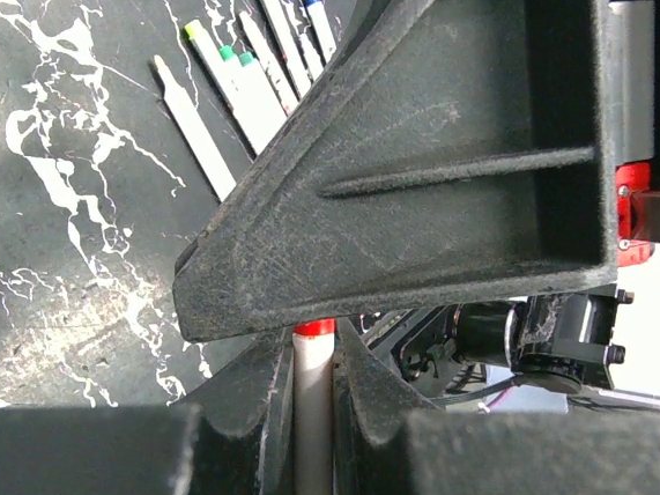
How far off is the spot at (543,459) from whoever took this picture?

about 3.2 cm

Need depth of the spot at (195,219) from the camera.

about 28.9 cm

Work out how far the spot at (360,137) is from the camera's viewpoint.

about 9.3 cm

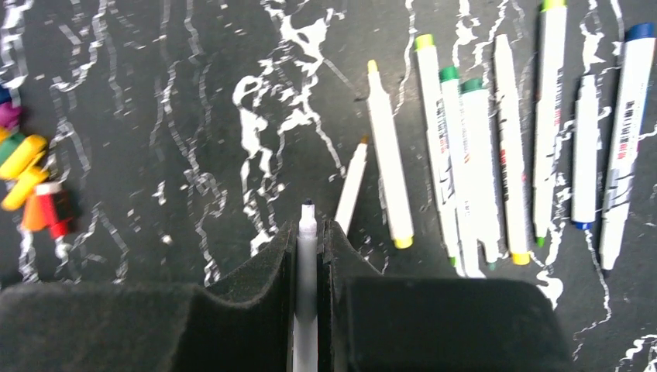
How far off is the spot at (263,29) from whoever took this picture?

about 20.8 cm

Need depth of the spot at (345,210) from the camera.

about 21.0 cm

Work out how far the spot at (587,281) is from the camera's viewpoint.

about 19.6 cm

